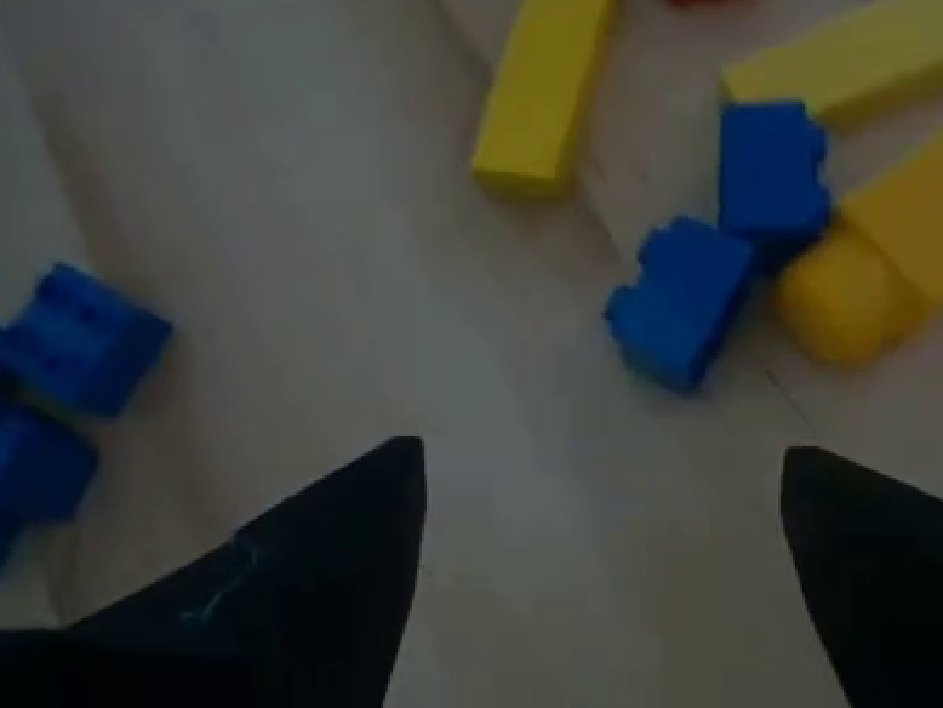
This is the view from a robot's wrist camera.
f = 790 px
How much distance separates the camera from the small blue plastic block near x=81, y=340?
It's roughly 21.6 cm from the lens.
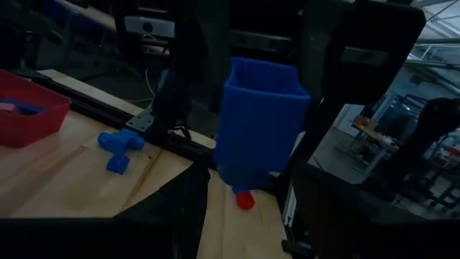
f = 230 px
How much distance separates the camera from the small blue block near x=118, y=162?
It's roughly 44.9 cm from the lens.
